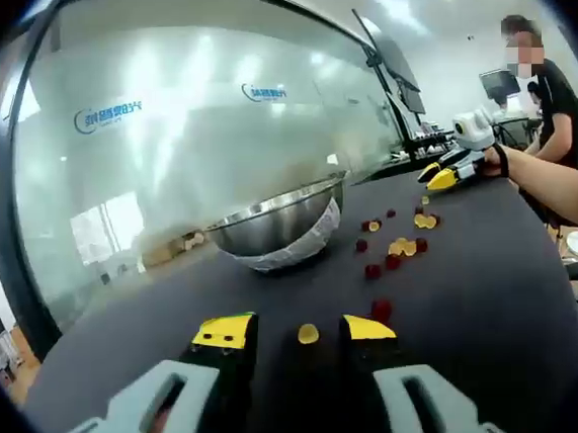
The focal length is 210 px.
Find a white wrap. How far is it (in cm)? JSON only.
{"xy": [304, 249], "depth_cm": 24.6}
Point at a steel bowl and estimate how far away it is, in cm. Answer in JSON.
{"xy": [280, 218], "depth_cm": 21.8}
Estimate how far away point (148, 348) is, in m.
0.17
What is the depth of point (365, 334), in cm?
8.5
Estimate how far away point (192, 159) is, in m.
0.61
